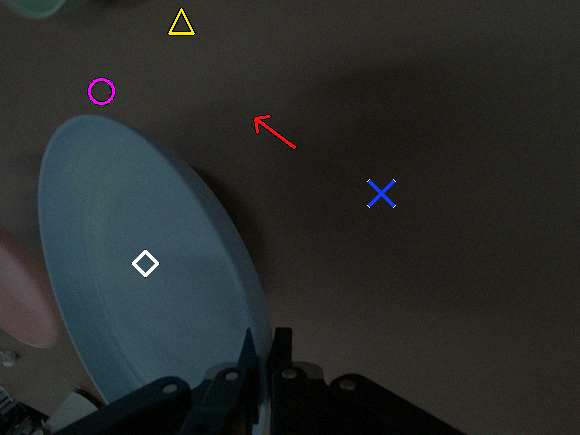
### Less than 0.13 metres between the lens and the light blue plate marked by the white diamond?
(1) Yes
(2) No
2

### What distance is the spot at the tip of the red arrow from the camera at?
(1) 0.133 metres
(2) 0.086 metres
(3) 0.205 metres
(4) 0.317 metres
4

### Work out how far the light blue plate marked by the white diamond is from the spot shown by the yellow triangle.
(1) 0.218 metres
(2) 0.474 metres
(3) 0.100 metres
1

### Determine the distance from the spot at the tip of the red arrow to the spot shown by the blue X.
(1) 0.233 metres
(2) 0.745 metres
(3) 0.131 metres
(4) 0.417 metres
3

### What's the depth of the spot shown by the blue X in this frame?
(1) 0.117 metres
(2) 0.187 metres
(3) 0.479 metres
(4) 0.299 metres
4

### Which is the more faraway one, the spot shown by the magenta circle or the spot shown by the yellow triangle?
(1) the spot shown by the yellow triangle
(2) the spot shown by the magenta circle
2

